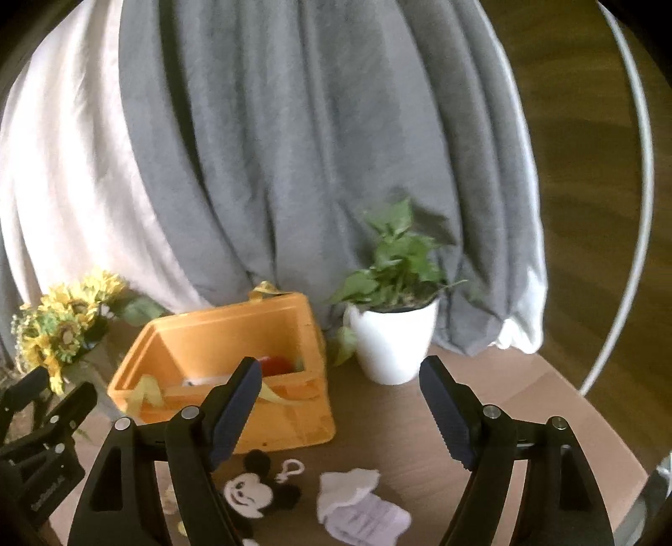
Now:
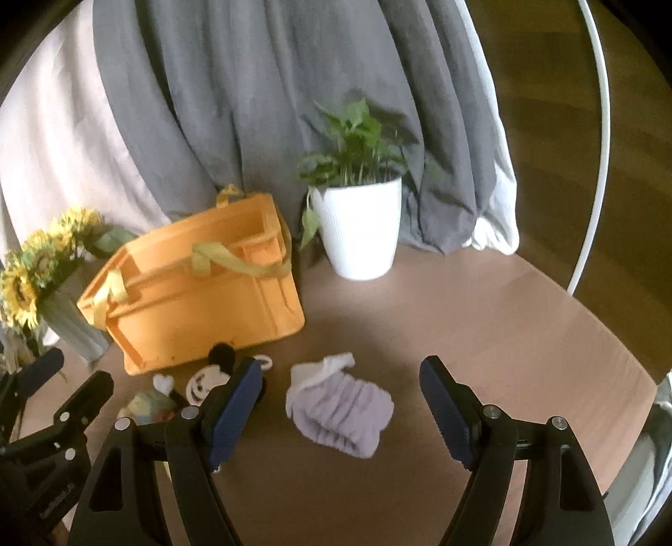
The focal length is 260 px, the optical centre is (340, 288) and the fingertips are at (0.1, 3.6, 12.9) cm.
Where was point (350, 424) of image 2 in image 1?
[374, 537]
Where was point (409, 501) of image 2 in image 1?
out of view
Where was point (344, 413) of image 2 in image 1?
[370, 528]
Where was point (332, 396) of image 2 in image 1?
[361, 515]
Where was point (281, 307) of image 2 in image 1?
[314, 422]
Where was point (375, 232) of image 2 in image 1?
[408, 349]
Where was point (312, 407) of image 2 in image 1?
[344, 524]
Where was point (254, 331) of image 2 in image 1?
[286, 440]
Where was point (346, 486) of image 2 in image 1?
out of view
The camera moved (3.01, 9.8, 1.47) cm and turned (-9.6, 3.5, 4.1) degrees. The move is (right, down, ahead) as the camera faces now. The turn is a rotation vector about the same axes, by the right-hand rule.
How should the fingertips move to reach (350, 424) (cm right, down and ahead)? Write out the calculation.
Same point in image 1: (374, 537)
Lens distortion: too large to triangulate
Depth ≈ 18.2 cm
Right of the camera ≈ 0.8 cm
Down from the camera ≈ 10.5 cm
From the fingertips = (right, down, depth) - fingertips = (0.8, 10.5, 18.2) - (0.1, 3.6, 12.9) = (0.7, 6.9, 5.3) cm
Would closing now pinch that exact spot? no
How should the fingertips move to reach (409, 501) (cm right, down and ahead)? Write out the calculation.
Same point in image 1: out of view, so can't triangulate
Depth ≈ 15.4 cm
Right of the camera ≈ 5.7 cm
Down from the camera ≈ 17.6 cm
From the fingertips = (right, down, depth) - fingertips = (5.7, 17.6, 15.4) - (0.1, 3.6, 12.9) = (5.6, 14.0, 2.5) cm
Would closing now pinch that exact spot? no
